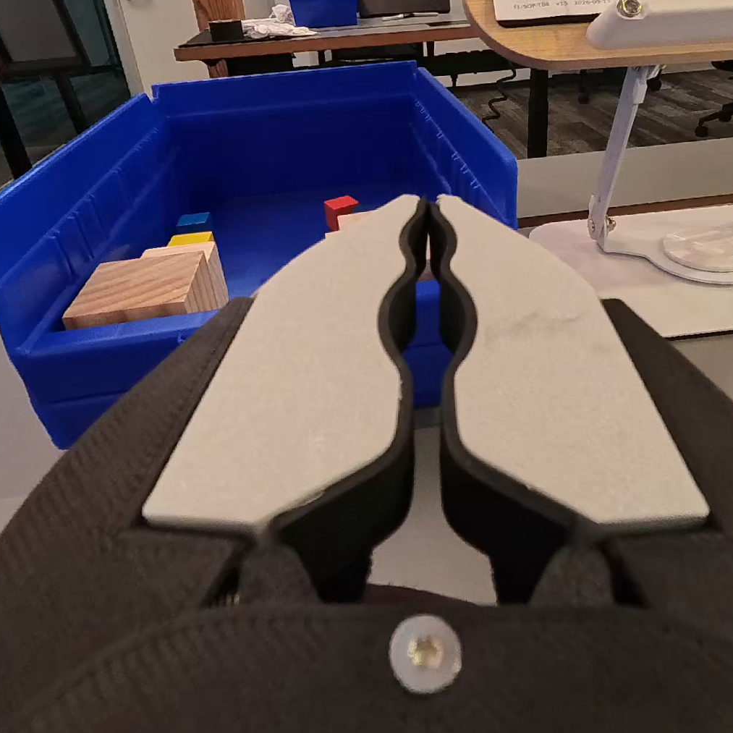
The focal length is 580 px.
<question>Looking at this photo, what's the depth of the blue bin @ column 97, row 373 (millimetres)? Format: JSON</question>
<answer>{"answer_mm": 258}</answer>
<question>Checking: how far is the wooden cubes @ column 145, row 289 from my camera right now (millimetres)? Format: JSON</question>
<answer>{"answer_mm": 274}</answer>
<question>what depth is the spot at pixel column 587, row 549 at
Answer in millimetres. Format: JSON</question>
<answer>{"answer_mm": 64}</answer>
